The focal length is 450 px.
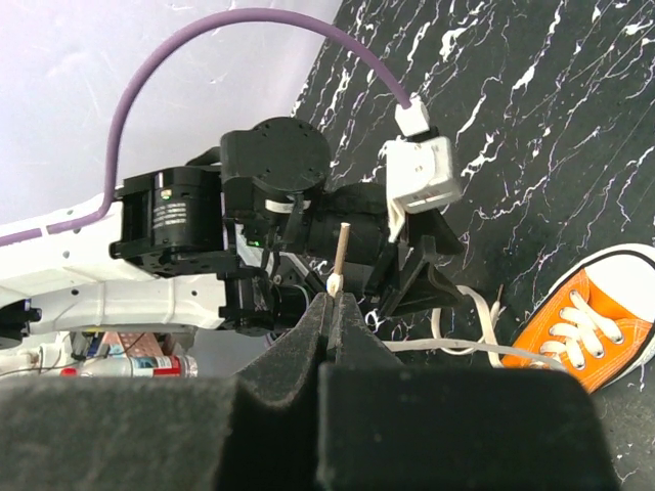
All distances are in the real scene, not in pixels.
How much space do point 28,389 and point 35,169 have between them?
2.536ft

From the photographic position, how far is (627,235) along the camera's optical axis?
1.171 ft

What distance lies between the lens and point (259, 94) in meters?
0.781

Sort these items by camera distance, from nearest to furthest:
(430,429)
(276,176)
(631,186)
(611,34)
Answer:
(430,429) → (276,176) → (631,186) → (611,34)

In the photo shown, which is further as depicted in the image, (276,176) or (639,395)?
(639,395)

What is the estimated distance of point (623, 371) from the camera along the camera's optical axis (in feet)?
1.057

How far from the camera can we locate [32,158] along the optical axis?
0.670 m

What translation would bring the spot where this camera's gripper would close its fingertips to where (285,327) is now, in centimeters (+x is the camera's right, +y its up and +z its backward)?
(-5.9, -9.3, -46.0)

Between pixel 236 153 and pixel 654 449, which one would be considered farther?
pixel 654 449

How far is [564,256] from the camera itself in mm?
395

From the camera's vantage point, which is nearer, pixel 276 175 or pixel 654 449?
pixel 276 175

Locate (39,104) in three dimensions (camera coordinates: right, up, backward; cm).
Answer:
(-39.8, 19.5, -63.9)

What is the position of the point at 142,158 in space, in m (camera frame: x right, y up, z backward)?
(-0.300, 0.143, -0.745)

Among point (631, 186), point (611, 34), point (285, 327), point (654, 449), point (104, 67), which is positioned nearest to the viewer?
point (654, 449)

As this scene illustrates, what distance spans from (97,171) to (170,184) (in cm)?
46.9

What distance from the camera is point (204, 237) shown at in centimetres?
32.3

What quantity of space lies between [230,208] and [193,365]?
1.804 feet

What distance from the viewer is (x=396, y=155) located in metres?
0.300

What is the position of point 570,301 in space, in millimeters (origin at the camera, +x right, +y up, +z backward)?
(199, -46, -348)

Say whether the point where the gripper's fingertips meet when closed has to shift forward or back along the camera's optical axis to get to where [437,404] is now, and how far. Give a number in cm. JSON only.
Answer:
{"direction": "back", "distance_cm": 11.8}

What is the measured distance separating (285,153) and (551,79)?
0.310 meters

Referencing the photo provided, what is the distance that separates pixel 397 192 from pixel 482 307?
194mm

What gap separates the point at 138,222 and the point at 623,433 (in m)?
0.413

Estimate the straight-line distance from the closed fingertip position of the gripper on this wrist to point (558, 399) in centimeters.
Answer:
11.9

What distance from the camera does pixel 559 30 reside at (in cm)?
43.0

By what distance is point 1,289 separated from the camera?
0.359 metres

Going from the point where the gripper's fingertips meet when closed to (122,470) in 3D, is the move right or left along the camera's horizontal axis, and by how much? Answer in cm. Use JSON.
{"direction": "left", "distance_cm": 1.6}
